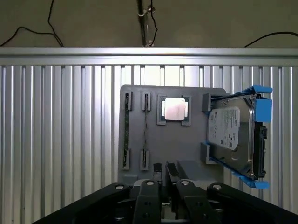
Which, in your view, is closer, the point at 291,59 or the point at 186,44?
the point at 291,59

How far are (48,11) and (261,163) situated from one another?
4.882 feet

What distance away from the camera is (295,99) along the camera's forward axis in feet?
1.213

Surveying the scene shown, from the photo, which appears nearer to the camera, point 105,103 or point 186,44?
point 105,103

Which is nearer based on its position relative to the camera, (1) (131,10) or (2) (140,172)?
(2) (140,172)

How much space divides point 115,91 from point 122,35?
97.2 cm

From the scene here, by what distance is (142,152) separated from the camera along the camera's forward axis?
0.341 meters

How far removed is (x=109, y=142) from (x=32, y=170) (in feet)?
0.544

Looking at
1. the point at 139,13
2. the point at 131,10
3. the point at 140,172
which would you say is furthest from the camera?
the point at 131,10

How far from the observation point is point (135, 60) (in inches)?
14.47

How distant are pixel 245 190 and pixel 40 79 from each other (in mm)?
469

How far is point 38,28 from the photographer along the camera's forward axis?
3.984 ft

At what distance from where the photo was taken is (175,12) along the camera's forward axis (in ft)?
4.041

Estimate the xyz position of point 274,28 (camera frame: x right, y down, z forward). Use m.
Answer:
(0.855, -0.580, 1.227)

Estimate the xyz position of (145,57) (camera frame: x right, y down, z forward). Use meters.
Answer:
(-0.006, -0.113, 0.368)

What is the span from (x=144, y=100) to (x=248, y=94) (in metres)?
0.172

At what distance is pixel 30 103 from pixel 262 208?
0.411 meters

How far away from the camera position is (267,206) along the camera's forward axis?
0.081 metres

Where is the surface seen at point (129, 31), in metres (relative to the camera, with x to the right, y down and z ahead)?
(-0.126, -0.543, 1.209)

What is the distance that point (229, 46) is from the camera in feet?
3.996

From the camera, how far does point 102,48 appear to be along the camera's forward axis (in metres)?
0.366

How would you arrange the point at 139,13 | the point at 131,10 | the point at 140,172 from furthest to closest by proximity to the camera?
the point at 131,10 > the point at 139,13 > the point at 140,172

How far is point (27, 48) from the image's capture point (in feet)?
1.193
